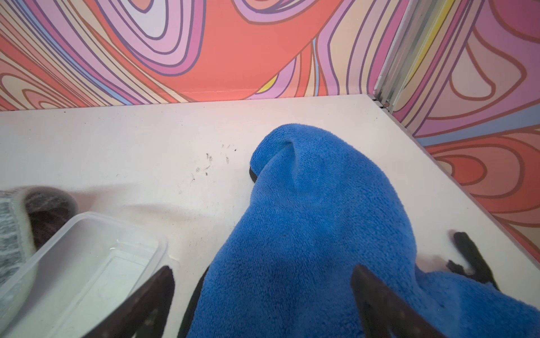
Along the gripper's forward direction, how far do the fingertips have left to the blue cloth at 315,205? [centimetres]
Answer: 7.0 cm.
Left of the end effector or right of it, where's the blue cloth at 315,205?
Answer: Right.
